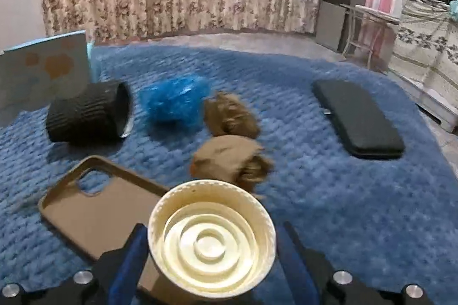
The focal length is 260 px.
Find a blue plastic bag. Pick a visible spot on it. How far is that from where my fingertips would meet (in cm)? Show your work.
Where the fingertips would meet: pixel (213, 230), depth ≈ 12.9 cm
Blue plastic bag: pixel (173, 100), depth ≈ 24.3 cm
Forward = object depth - fingertip depth = 24.3 - 12.9 = 11.4 cm
Right of the fingertips ≈ -3.7 cm
Down from the fingertips ≈ -9.1 cm
Straight-line distance = sqrt(forward^2 + right^2 + down^2) = sqrt(11.4^2 + (-3.7)^2 + (-9.1)^2) = 15.0 cm
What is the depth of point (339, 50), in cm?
231.7
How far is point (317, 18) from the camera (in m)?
2.501
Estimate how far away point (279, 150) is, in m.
0.247
